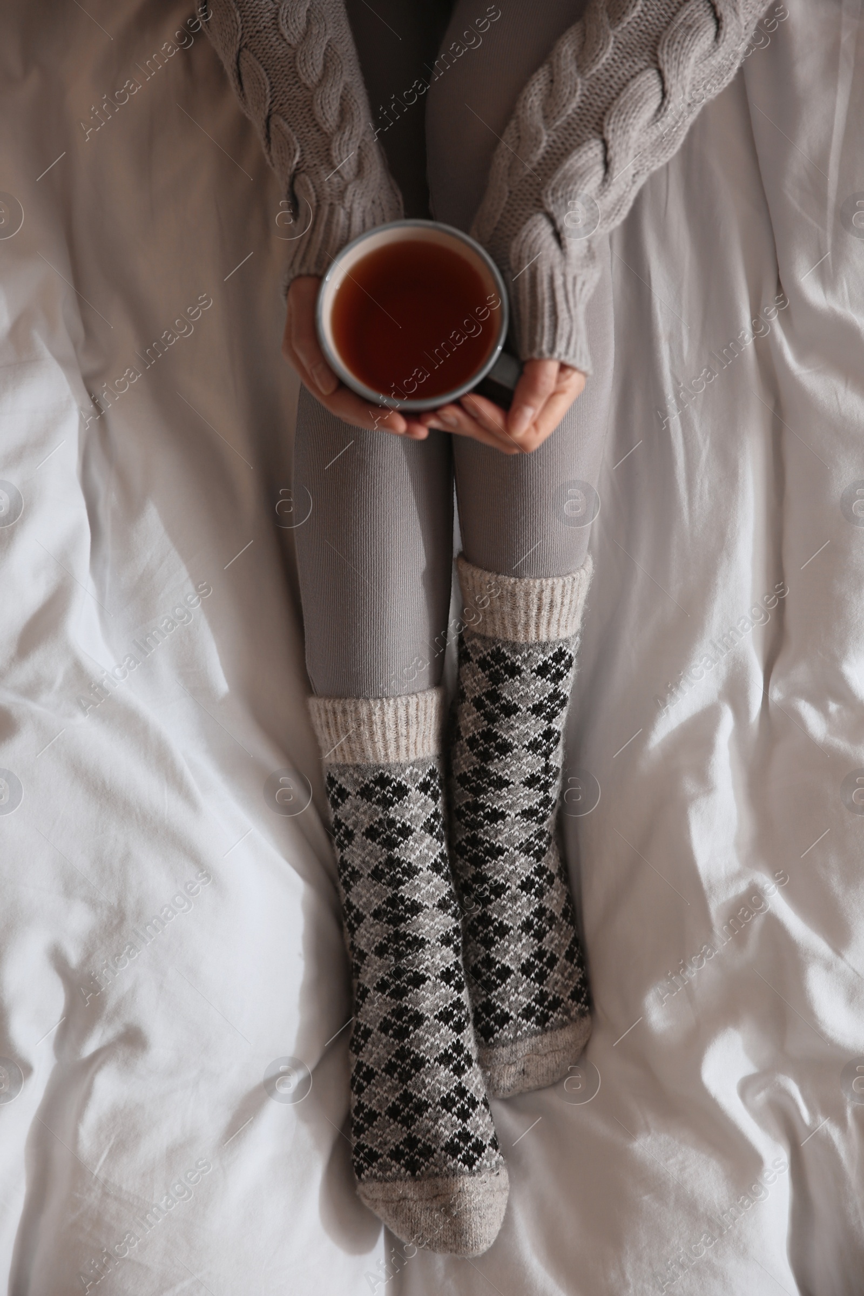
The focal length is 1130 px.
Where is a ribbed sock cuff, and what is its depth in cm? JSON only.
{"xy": [525, 603], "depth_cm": 71.9}
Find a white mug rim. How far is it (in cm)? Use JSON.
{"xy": [380, 394], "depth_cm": 58.5}
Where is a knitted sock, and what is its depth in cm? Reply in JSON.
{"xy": [407, 980], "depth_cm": 73.7}
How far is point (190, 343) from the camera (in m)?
0.784
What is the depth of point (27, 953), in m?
0.671
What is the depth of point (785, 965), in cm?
69.5
